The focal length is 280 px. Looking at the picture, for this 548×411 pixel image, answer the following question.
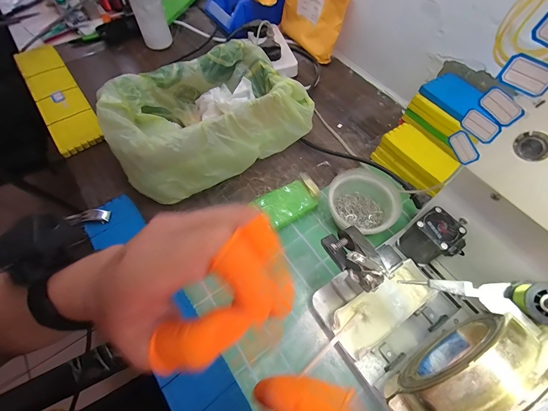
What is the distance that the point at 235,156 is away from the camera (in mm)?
411

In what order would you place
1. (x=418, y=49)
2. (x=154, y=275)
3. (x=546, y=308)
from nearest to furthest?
1. (x=154, y=275)
2. (x=546, y=308)
3. (x=418, y=49)

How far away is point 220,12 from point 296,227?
56.2 centimetres

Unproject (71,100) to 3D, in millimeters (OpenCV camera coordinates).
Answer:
(-390, -203, 532)

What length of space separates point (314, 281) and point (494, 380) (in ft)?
0.760

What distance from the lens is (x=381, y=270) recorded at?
0.232 meters

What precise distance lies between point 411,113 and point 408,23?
0.524ft

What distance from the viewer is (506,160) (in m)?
0.203

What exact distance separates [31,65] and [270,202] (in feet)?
1.957

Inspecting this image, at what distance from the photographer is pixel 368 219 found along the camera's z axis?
1.291 feet

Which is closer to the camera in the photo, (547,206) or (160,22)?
(547,206)

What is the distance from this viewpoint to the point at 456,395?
162mm

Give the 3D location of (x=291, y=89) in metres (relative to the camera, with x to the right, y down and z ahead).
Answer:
(0.027, -0.177, 0.422)

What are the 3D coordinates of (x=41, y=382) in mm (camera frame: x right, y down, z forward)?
(-298, 227, 353)

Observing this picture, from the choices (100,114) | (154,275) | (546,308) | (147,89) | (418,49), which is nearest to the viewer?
(154,275)

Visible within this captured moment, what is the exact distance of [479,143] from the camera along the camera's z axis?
0.215 meters

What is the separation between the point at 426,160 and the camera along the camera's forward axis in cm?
42.8

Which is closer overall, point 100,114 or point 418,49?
point 100,114

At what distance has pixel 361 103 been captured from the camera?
564mm

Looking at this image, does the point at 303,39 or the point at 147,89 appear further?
the point at 303,39

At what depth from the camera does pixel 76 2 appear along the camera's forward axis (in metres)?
0.618

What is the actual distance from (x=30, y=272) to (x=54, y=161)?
0.837 meters

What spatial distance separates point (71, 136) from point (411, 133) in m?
0.595
